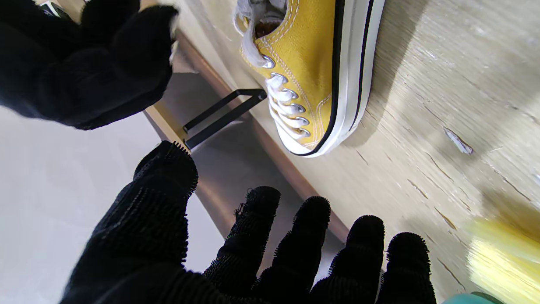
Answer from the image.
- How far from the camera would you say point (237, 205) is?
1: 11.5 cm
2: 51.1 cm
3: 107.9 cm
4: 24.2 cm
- 2
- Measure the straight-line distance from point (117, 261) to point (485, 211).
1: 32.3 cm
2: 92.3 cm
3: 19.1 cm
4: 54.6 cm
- 3
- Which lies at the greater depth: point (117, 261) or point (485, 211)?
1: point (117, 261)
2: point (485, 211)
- 2
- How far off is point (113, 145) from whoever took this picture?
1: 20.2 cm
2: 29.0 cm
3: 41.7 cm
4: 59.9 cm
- 4
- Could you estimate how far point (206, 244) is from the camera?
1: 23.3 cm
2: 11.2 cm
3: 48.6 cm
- 3
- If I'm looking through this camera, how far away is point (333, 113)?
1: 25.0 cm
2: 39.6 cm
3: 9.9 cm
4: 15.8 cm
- 4
